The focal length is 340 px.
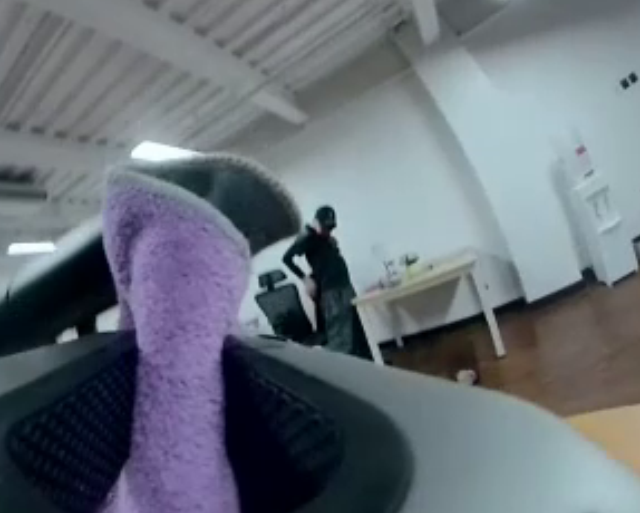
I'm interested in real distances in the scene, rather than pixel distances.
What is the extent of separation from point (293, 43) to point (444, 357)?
9.978 feet

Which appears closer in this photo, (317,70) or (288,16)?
(288,16)

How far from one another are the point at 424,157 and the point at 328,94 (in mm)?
1271

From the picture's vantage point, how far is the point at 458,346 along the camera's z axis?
318.3 cm

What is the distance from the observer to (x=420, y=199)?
3.583m

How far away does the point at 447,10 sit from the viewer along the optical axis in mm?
3038

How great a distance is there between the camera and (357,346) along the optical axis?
3.120 m

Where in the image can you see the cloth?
(168, 429)

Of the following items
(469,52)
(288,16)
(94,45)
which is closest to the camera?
(94,45)

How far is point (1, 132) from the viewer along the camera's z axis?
1.800m

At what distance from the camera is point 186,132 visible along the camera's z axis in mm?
3441

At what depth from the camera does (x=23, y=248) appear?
3675mm

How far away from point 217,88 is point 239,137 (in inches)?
49.46

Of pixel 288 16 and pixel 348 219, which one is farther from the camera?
pixel 348 219

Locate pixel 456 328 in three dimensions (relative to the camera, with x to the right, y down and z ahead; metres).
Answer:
(1.372, 0.741, 3.637)

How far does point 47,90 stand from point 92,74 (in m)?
0.408

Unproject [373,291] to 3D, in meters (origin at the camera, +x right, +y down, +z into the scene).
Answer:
(0.450, 0.292, 3.056)

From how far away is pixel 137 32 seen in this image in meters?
1.458
